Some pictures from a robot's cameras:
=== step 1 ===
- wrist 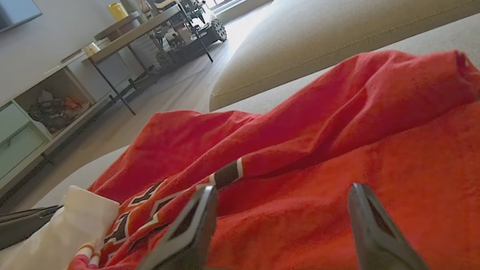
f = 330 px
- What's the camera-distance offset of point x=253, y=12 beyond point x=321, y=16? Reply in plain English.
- Roughly 301 cm.
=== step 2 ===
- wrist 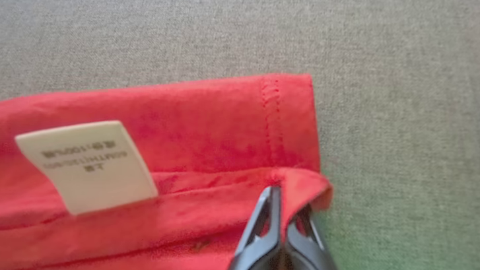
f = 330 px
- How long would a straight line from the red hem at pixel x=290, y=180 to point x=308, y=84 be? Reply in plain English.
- ~3 cm
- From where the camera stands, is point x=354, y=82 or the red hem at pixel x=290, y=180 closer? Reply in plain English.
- That would be the red hem at pixel x=290, y=180.
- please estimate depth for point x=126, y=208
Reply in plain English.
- Depth: 11 cm.
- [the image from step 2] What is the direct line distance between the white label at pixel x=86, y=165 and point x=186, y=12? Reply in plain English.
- I'd say 11 cm.
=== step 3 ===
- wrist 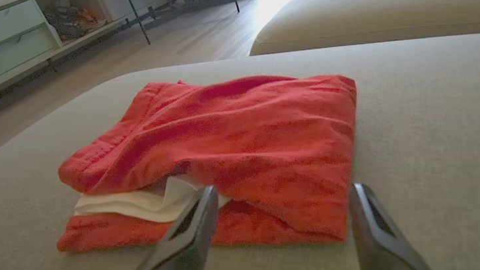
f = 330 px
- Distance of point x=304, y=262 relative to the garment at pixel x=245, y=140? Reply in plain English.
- Estimated: 8 cm.
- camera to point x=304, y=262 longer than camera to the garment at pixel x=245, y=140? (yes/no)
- no
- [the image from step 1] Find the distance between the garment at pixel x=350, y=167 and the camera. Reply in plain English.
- It's about 15 cm away.
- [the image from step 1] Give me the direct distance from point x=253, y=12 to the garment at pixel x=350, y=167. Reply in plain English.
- I'd say 370 cm.
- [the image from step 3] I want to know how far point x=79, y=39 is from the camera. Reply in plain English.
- 237 cm or so.
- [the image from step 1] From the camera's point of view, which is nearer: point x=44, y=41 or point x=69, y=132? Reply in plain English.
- Point x=69, y=132 is nearer.
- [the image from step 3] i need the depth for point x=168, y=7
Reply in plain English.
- About 316 cm.
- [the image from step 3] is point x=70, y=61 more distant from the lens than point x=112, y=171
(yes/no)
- yes
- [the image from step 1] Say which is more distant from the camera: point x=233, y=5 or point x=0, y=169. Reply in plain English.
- point x=233, y=5
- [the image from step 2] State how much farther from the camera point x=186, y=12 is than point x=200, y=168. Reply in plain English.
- 6 cm more distance.
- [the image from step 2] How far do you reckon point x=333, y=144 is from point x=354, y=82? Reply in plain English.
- Around 3 cm, point to point.
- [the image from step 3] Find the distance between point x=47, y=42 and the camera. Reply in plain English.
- The depth is 222 cm.
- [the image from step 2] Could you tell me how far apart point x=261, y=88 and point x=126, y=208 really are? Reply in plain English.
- roughly 6 cm
